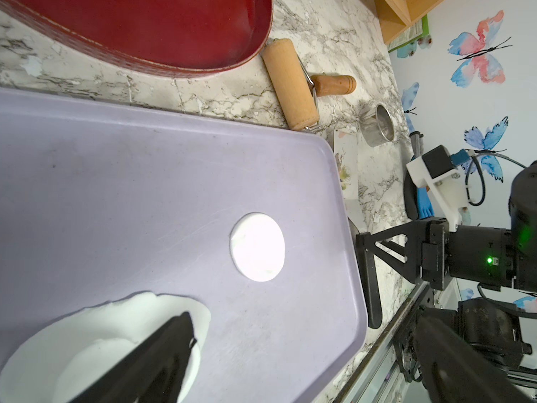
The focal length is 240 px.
> Approach-axis distance from fingertips to the dough @ (258, 245), please. No need to be exact.
The axial distance from the jaws to the dough @ (258, 245) is 13 cm.
> how much left or right till im lined up with the dough @ (258, 245)
No need to be exact.
The side-to-side move that centers the gripper on the dough @ (258, 245) is 4 cm to the left.
